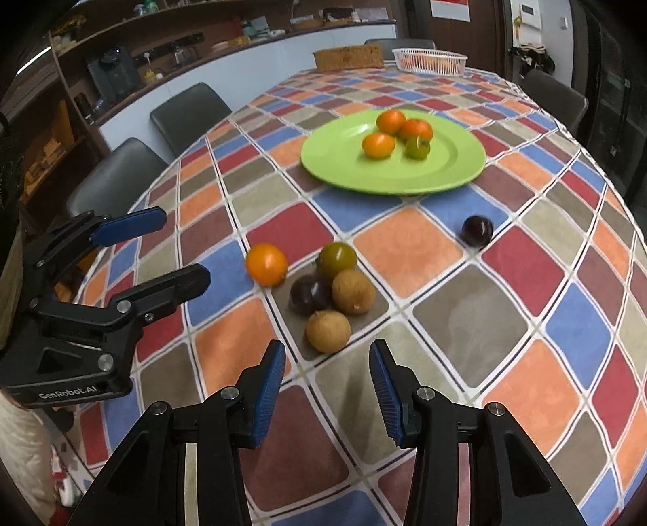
Say which is more distant from the camera: the orange at (266, 264) or the plate.
=> the plate
Edge to edge, how wide is the brown fruit at (354, 291), in cm?
=> approximately 2.5 cm
Before I do anything, I need to know how wide the orange at (266, 264) is. [cm]
=> approximately 3.4 cm
Please tell me the depth of the brown fruit at (354, 291) as seen from the camera. [cm]
=> approximately 14.9 cm
Where along the depth axis is the green fruit at (335, 258), counting from the camera, in cm?
=> approximately 16.6 cm
